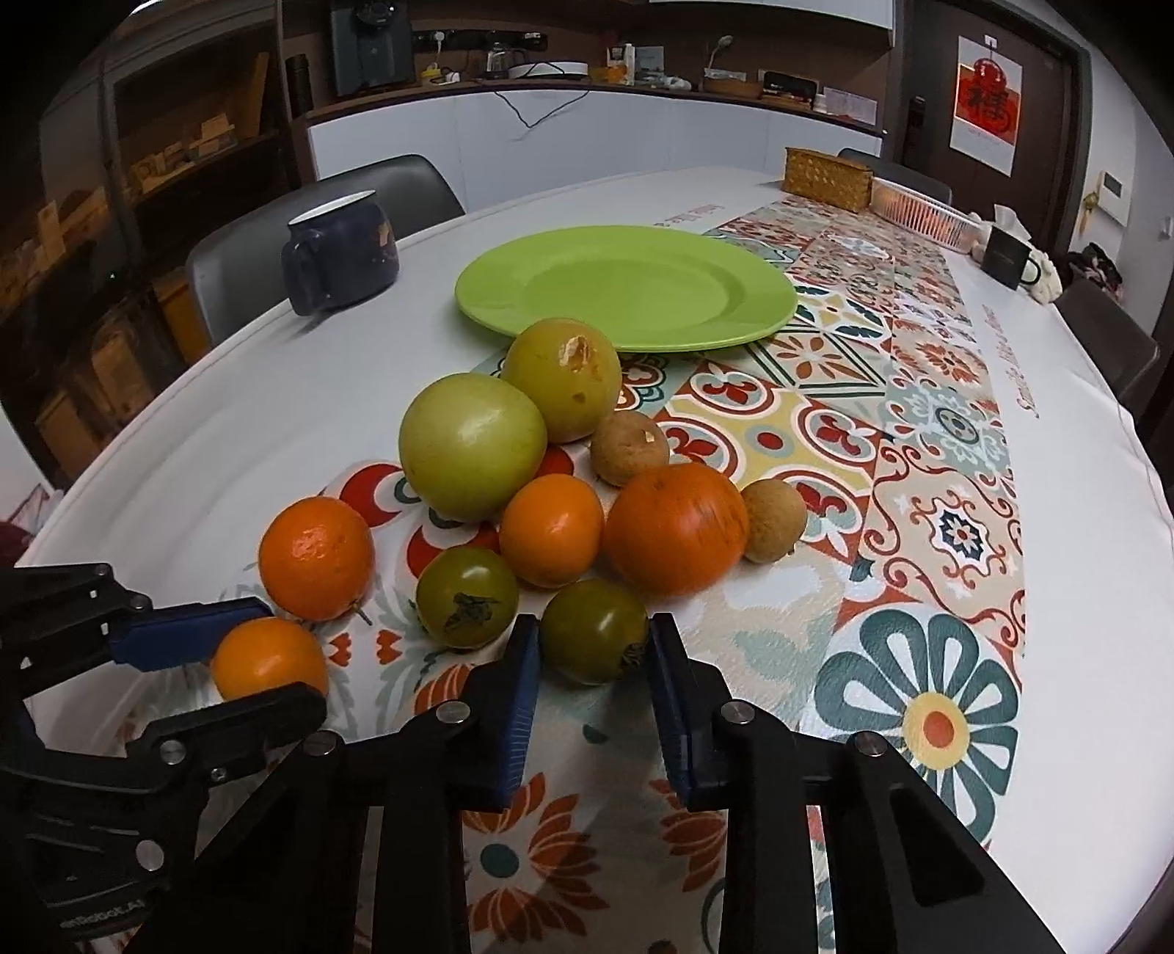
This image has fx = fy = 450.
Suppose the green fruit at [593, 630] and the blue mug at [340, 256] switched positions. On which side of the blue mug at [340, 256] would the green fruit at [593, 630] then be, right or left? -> Left.
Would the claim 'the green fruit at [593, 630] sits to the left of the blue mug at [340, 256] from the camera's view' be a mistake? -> Yes.
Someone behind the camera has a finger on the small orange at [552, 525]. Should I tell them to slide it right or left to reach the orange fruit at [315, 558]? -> Left.
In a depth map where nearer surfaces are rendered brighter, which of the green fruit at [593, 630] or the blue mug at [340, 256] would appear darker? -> The blue mug.
